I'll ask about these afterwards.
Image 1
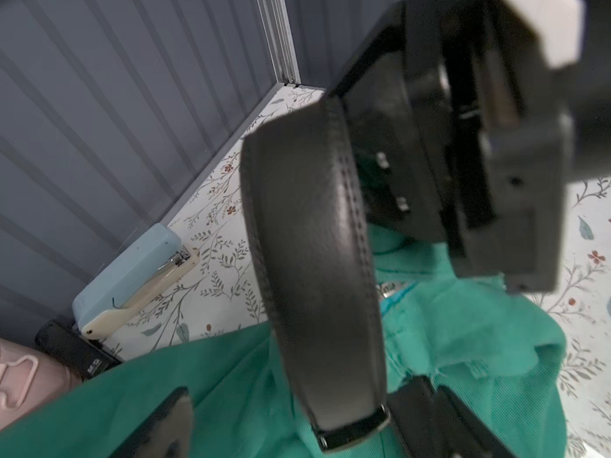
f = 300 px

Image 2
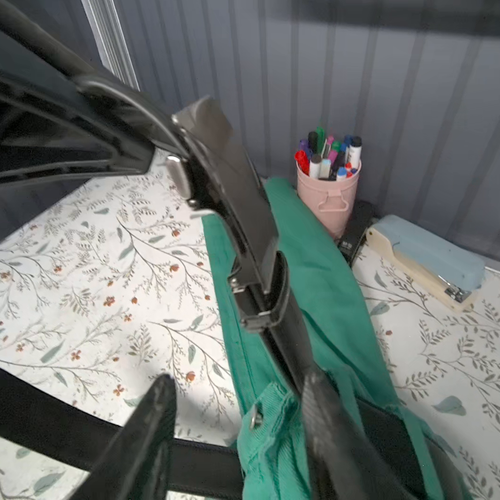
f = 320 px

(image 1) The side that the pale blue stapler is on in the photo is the left.
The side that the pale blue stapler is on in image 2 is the right.
